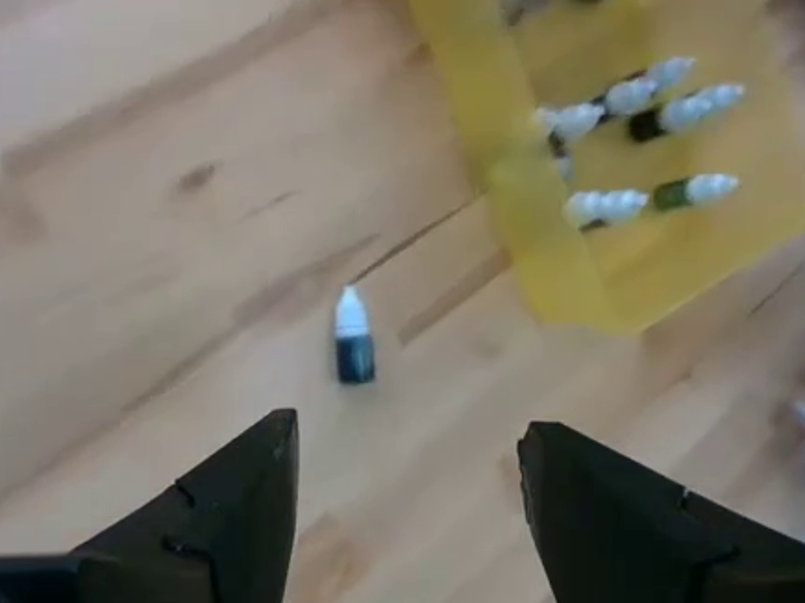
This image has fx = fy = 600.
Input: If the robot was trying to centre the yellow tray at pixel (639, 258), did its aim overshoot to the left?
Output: yes
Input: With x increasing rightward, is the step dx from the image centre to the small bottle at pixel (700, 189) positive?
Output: yes
